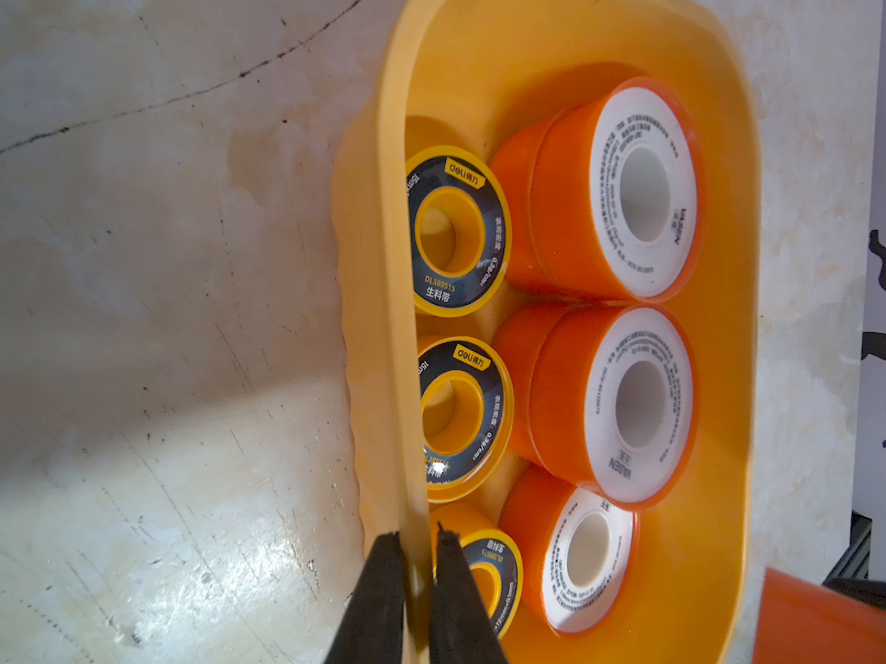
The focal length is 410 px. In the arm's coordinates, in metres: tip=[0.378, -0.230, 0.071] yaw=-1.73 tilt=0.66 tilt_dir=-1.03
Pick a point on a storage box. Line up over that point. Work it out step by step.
Storage box: pixel (724, 332)
Where the gripper would land: (330, 474)
Offset right in the image ≈ 0.152 m
Offset up in the image ≈ 0.044 m
Image right, in the arm's axes = (cos(yaw), sin(yaw)) = (cos(-1.73), sin(-1.73)) = (-0.159, -0.987)
Image up, in the arm's axes = (-sin(yaw), cos(yaw)) = (0.987, -0.159)
Move = offset right · image right + offset up · image up = 0.152 · (-0.159, -0.987) + 0.044 · (0.987, -0.159) = (0.019, -0.157) m
New position = tip + move = (0.378, -0.230) + (0.019, -0.157) = (0.397, -0.387) m
Distance to move = √(0.019² + (-0.157)²) = 0.158 m
Lined up before moving (within 0.02 m)? 0.158 ≥ 0.02, so no
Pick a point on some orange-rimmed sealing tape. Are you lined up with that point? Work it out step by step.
Orange-rimmed sealing tape: pixel (573, 206)
Where the gripper would land: (330, 474)
Offset right in the image ≈ 0.067 m
Offset up in the image ≈ 0.085 m
Image right, in the arm's axes = (cos(yaw), sin(yaw)) = (cos(-1.73), sin(-1.73)) = (-0.159, -0.987)
Image up, in the arm's axes = (-sin(yaw), cos(yaw)) = (0.987, -0.159)
Move = offset right · image right + offset up · image up = 0.067 · (-0.159, -0.987) + 0.085 · (0.987, -0.159) = (0.073, -0.080) m
New position = tip + move = (0.378, -0.230) + (0.073, -0.080) = (0.451, -0.310) m
Distance to move = √(0.073² + (-0.080)²) = 0.108 m
Lined up (within 0.02 m)? 0.108 ≥ 0.02, so no
